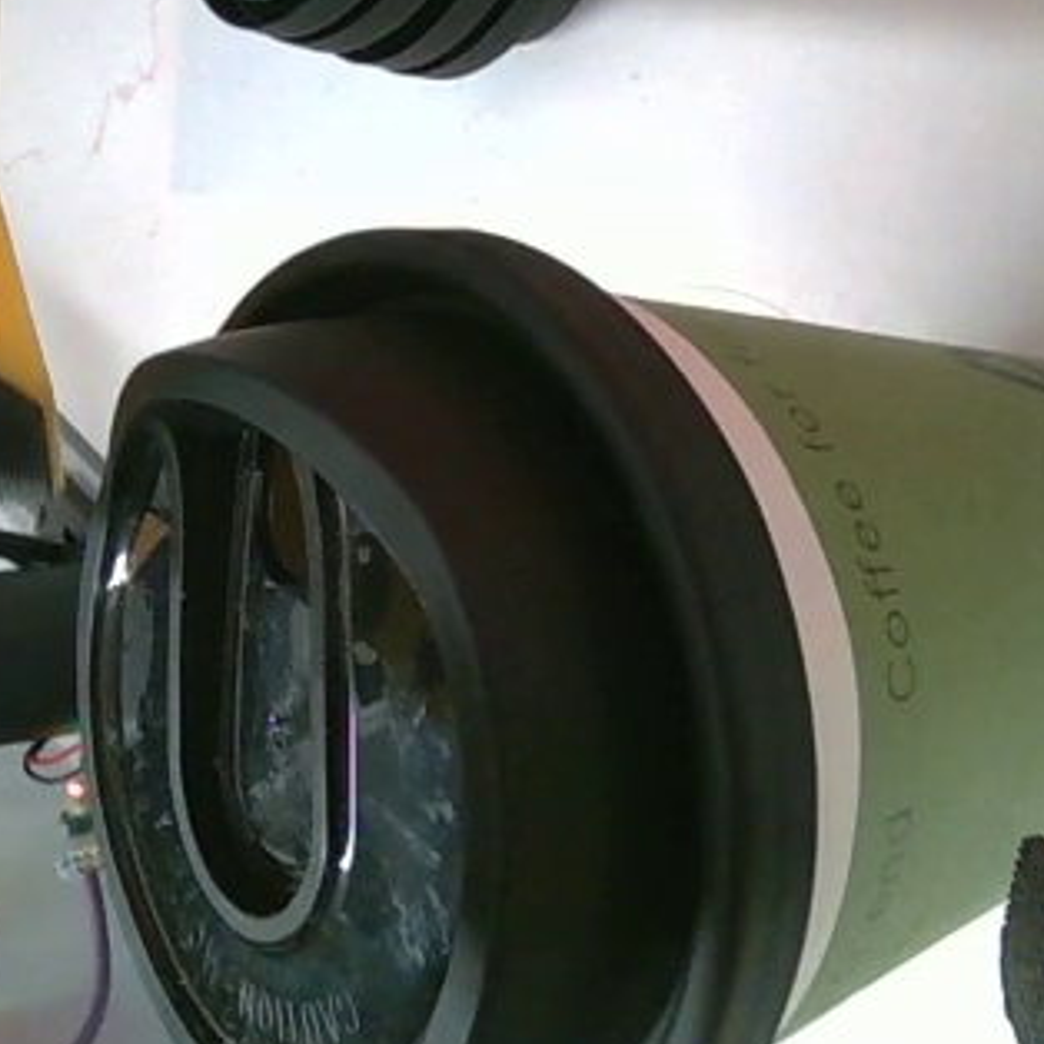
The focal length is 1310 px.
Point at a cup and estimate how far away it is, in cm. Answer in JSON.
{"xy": [586, 673], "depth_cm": 8.8}
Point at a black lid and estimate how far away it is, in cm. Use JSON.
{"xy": [453, 709], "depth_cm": 8.7}
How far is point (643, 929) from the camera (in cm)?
9.0
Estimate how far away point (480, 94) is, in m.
0.30
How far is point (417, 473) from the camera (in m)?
0.09
